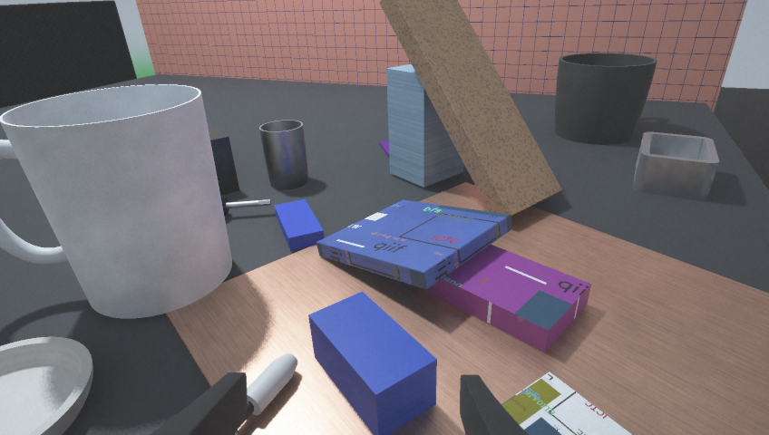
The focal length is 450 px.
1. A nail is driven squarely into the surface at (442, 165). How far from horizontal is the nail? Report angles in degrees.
0°
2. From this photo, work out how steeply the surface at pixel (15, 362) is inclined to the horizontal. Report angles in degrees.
62°
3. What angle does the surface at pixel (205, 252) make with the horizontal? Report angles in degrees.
88°
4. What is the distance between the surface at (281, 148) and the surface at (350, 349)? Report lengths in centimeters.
25.5 cm
